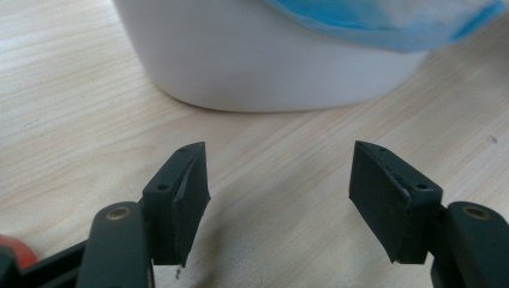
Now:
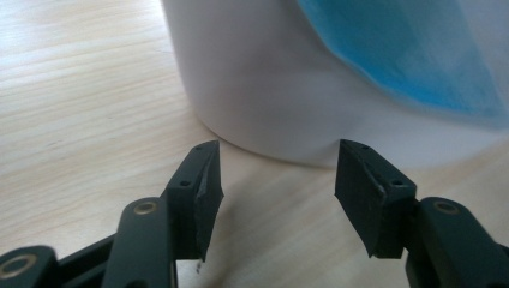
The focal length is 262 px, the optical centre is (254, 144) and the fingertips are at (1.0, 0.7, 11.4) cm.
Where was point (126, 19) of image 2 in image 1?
[87, 6]
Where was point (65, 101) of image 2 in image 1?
[36, 85]
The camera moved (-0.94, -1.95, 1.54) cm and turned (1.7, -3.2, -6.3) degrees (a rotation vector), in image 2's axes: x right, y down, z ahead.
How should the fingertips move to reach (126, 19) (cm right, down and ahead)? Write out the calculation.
Same point in image 1: (87, 6)
Lens distortion: small
Without the rotation = (87, 6) rotated by (-1.7, 3.2, 6.3) degrees = (124, 4)
Disparity in y = 4 - 19 = -15 px
Pixels from centre = 4 - 144 = -140 px
Depth = (focal length * move down - pixels from centre * move ahead) / disparity = (262 * (-1.95) - (-140) * 1.54) / (-15) = (-510.9 - (-215.6)) / (-15) = -295.3 / (-15) = 19.7 cm
Right of the camera ≈ -9.8 cm
Down from the camera ≈ -9.5 cm
Offset = (right, down, depth) - fingertips = (-9.8, -9.5, 19.7) - (1.0, 0.7, 11.4) = (-10.8, -10.2, 8.3) cm
Is that point where the fingertips would close? no
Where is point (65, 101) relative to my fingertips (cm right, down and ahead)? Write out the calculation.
Same point in image 1: (36, 85)
Lens distortion: small
Without the rotation = (36, 85) rotated by (-1.7, 3.2, 6.3) degrees = (68, 74)
Disparity in y = 74 - 101 = -27 px
Pixels from centre = 74 - 144 = -70 px
Depth = (focal length * move down - pixels from centre * move ahead) / disparity = (262 * (-1.95) - (-70) * 1.54) / (-27) = (-510.9 - (-107.8)) / (-27) = -403.1 / (-27) = 14.9 cm
Right of the camera ≈ -10.9 cm
Down from the camera ≈ -2.5 cm
Offset = (right, down, depth) - fingertips = (-10.9, -2.5, 14.9) - (1.0, 0.7, 11.4) = (-11.9, -3.2, 3.5) cm
Is that point where the fingertips would close? no
